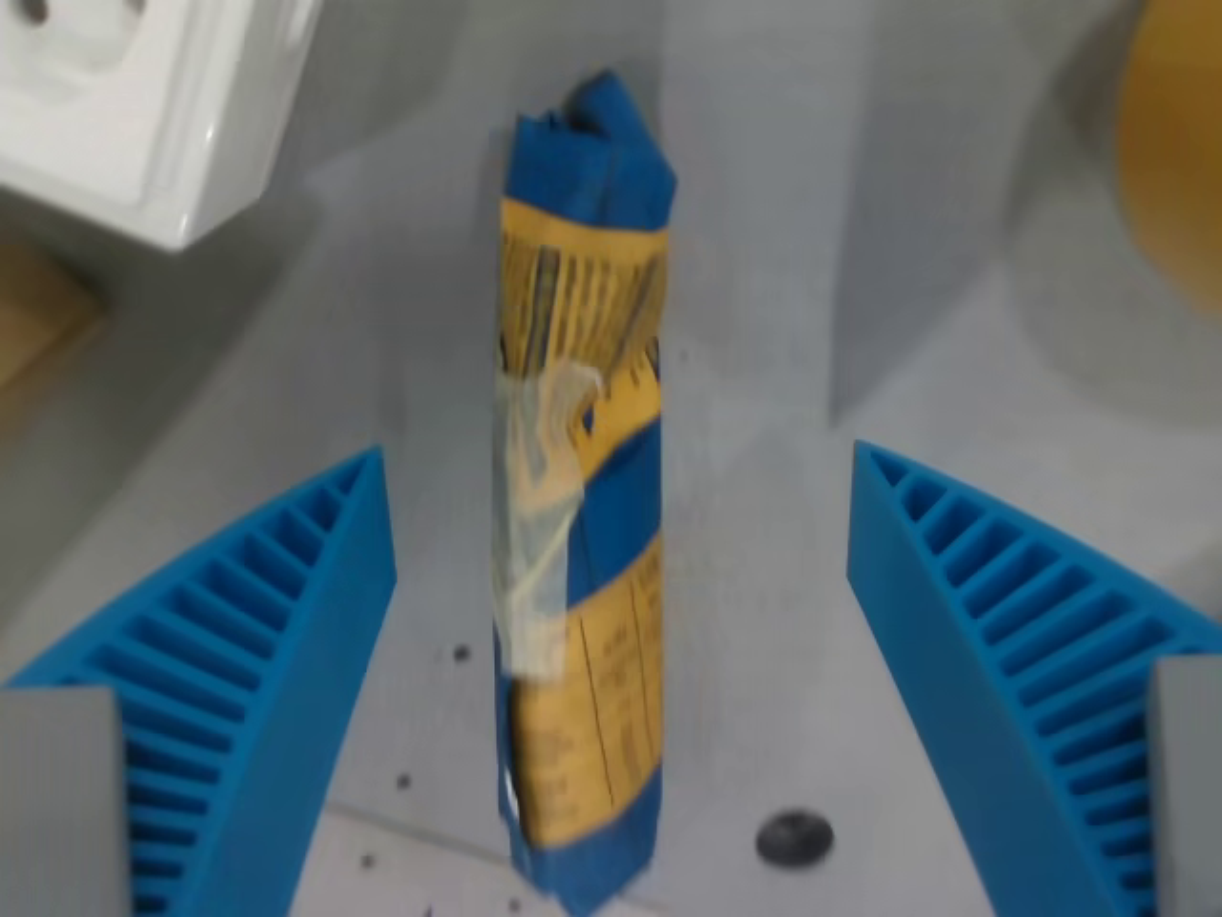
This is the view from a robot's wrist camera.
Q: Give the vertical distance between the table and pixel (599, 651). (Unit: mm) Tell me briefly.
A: It's 32 millimetres up.
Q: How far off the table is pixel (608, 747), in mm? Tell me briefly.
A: Its height is 32 millimetres.
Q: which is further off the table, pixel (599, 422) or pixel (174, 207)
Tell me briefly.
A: Pixel (174, 207) is higher.
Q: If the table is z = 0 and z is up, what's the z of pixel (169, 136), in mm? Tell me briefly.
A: It's 46 millimetres up.
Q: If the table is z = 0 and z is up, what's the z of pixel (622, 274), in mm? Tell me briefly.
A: Its height is 36 millimetres.
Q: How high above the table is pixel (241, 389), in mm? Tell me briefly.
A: It's 0 millimetres up.
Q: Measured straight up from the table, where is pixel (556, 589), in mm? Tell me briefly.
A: Its height is 37 millimetres.
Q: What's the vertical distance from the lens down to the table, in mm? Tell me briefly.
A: It's 204 millimetres up.
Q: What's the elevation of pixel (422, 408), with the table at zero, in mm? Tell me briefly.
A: It's 0 millimetres up.
